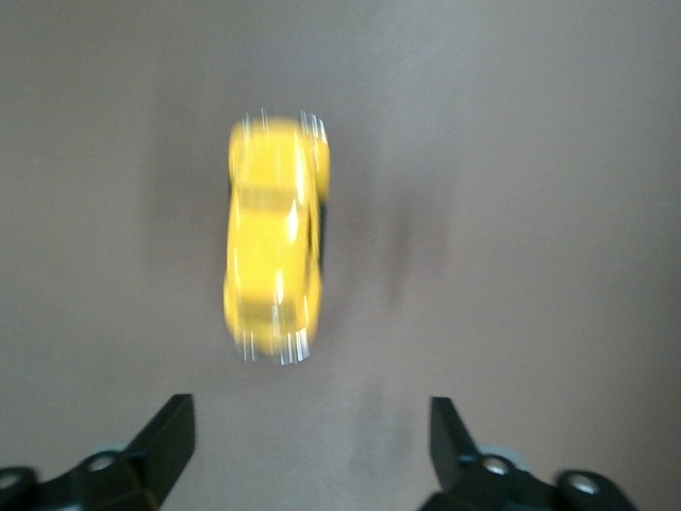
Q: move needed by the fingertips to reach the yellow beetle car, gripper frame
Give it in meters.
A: 0.013 m to the left, 0.098 m up and 0.007 m forward, relative to the hand.
